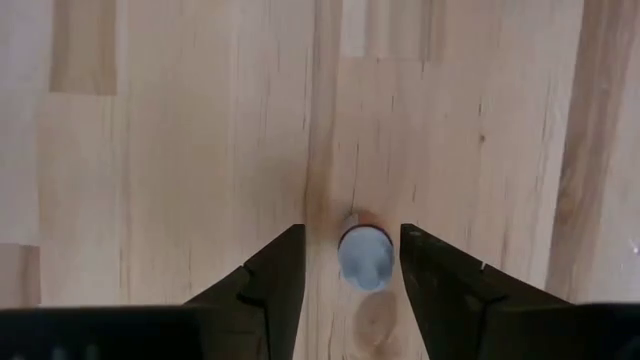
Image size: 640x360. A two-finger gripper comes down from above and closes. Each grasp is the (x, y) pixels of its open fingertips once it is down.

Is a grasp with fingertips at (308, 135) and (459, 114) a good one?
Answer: No

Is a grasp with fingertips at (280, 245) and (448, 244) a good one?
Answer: Yes

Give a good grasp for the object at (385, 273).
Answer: [[313, 239], [412, 234]]

